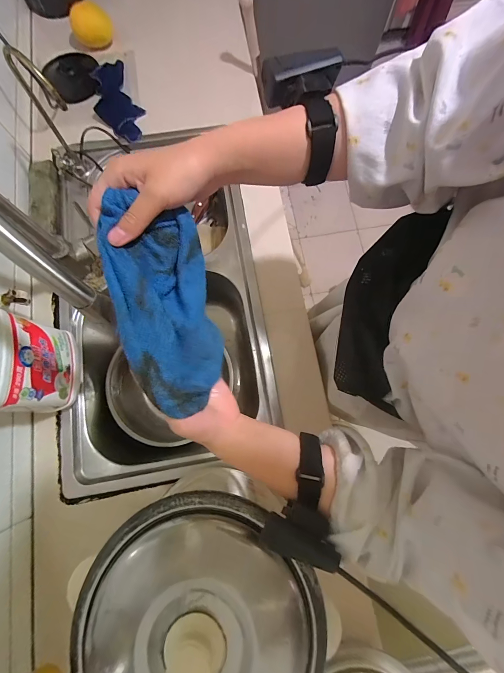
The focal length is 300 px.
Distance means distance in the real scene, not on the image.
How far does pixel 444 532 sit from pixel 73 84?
1037mm

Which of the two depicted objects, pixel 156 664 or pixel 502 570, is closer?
pixel 502 570

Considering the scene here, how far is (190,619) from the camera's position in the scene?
292 millimetres

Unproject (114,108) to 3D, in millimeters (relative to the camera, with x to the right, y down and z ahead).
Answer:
(-328, -542, 706)

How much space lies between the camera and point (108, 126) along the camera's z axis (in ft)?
2.254

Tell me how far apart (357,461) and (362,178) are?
0.901 feet

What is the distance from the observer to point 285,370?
579mm

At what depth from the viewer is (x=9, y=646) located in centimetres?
41.5

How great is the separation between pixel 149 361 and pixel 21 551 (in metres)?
0.481

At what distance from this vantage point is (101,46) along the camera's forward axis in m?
0.716

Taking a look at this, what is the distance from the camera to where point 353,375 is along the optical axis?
1.220 feet

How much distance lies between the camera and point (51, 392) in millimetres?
466

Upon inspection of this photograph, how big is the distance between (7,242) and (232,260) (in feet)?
1.420

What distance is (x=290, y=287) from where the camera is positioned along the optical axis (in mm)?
599

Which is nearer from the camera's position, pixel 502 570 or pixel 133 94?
pixel 502 570

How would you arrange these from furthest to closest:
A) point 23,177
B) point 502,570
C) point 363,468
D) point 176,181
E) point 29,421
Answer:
1. point 23,177
2. point 29,421
3. point 363,468
4. point 176,181
5. point 502,570

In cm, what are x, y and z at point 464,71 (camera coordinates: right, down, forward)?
(16.4, -20.4, 22.8)

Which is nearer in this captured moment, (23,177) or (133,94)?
(23,177)

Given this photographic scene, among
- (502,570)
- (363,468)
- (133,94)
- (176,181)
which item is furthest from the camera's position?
(133,94)

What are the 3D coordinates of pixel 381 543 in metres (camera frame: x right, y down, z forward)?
(0.115, 0.183, 0.263)

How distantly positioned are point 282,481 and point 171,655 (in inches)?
7.26

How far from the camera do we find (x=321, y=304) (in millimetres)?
668

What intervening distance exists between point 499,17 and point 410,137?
0.087 metres
